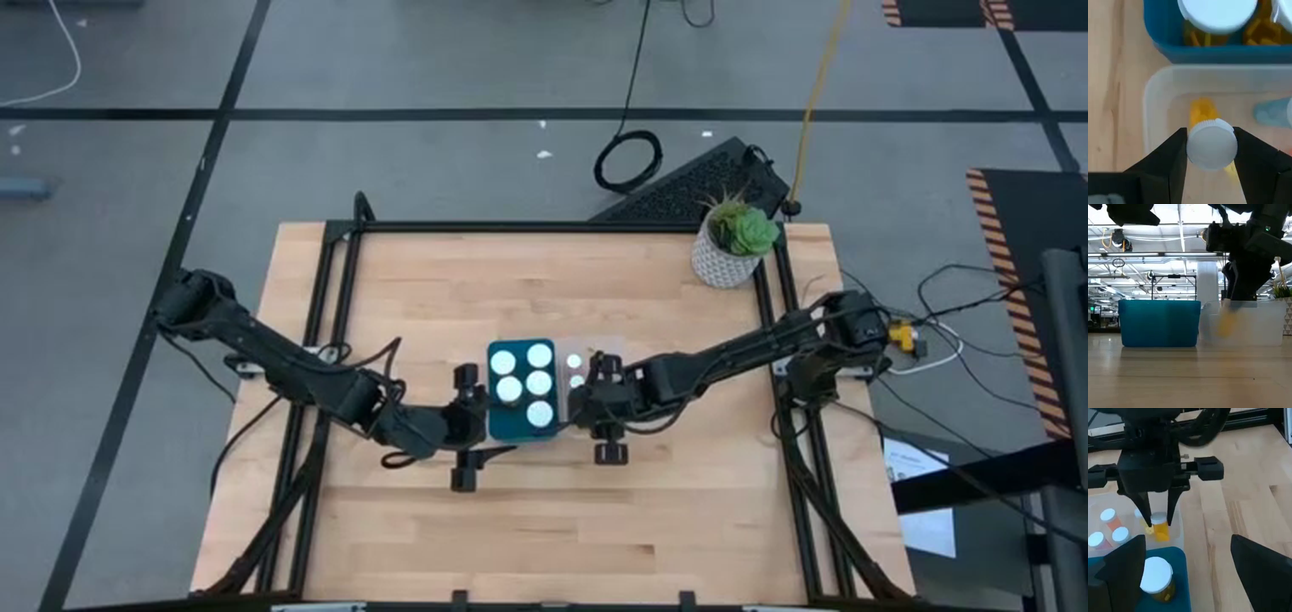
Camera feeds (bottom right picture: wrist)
**Does the amber bottle at column 1161, row 531 appear on the left or right relative to the tool tip?
(A) left
(B) right**
A

**Still short of the amber bottle at column 1161, row 531 after the jaws advance 40 centimeters straight ahead?
(A) No
(B) Yes**
A

